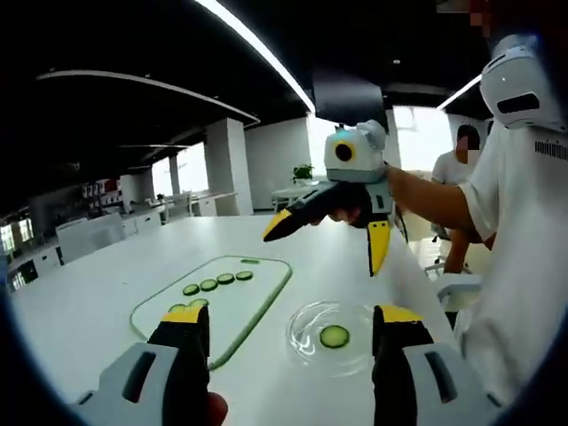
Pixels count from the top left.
[request] From where this photo was taken, how far away is the green-rimmed cutting board at pixel column 220, row 299?
Options: 5 inches | 10 inches
[reply] 10 inches
[request] From where this photo was taken, how far away is the spot at pixel column 269, row 358?
Options: 11 inches | 6 inches
[reply] 6 inches
[request] From where this photo was taken, how far away is the petri dish at pixel column 330, row 335?
Options: 1 inch | 7 inches | 15 inches | 3 inches
[reply] 7 inches
